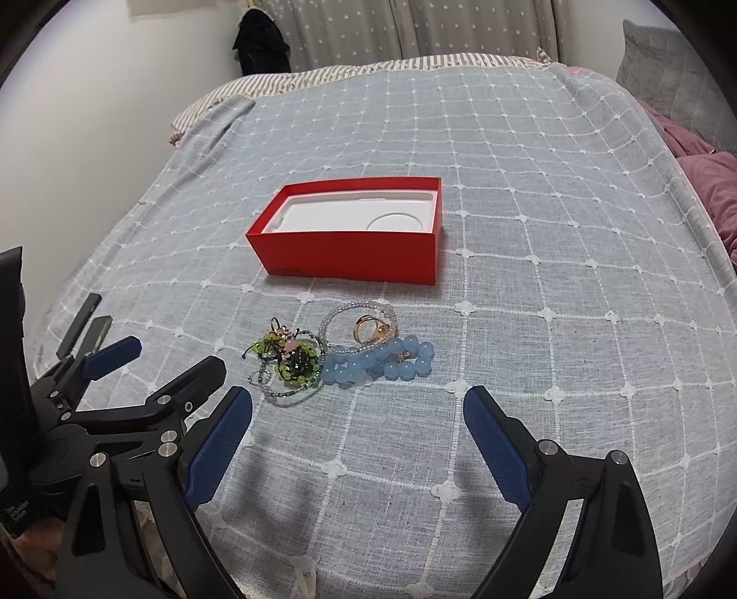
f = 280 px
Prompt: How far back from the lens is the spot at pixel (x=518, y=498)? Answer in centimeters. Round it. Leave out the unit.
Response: 6

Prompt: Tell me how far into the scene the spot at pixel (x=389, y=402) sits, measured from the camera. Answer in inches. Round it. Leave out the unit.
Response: 7

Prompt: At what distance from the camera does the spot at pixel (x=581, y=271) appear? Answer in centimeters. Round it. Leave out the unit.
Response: 22

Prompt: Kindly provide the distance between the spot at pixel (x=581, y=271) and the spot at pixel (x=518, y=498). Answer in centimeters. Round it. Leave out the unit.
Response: 26

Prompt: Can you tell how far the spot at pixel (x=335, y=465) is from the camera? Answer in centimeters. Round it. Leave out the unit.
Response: 17

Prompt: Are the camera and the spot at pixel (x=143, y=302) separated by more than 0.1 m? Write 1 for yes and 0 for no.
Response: 1

